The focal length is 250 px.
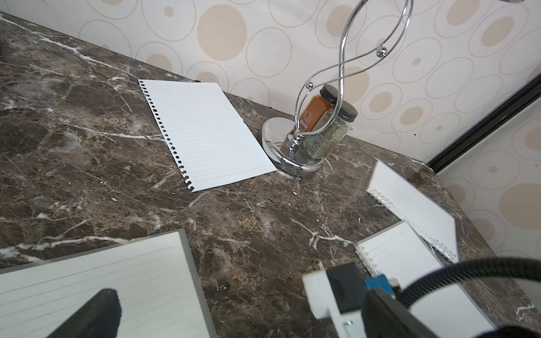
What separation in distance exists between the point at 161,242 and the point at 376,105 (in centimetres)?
63.7

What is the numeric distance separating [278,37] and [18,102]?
1.549 ft

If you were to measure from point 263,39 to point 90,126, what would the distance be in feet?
1.258

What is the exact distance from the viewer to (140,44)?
487 millimetres

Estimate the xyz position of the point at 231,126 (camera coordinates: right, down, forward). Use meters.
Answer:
(-0.080, -0.079, 0.478)

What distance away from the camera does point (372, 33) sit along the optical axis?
0.565 metres

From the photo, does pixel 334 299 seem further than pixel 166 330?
No

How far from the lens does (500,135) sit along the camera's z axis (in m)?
0.760

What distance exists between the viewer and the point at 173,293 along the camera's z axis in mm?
247

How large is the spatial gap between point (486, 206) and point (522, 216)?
72 millimetres

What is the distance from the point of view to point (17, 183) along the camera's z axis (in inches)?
9.22

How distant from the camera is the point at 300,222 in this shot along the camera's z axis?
406 millimetres

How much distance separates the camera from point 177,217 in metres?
0.304

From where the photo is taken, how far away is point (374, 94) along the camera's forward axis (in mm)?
677

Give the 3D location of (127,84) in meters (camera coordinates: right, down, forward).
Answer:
(-0.259, -0.142, 0.410)

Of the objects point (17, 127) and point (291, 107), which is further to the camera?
point (291, 107)

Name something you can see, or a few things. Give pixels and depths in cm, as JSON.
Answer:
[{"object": "green-herb jar", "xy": [328, 137], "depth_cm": 46.5}, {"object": "orange-powder jar", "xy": [318, 112], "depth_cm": 48.0}]
